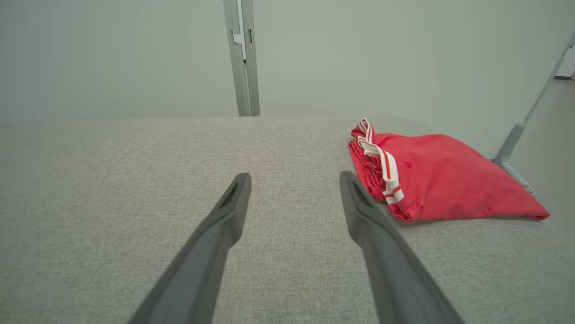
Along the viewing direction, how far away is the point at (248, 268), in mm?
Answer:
189 mm
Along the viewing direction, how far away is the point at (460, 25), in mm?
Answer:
609 mm
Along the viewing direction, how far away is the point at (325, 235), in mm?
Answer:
216 mm
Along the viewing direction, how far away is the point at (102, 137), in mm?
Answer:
369 mm
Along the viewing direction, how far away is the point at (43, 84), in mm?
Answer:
689 mm
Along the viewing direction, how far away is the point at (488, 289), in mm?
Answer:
180 mm
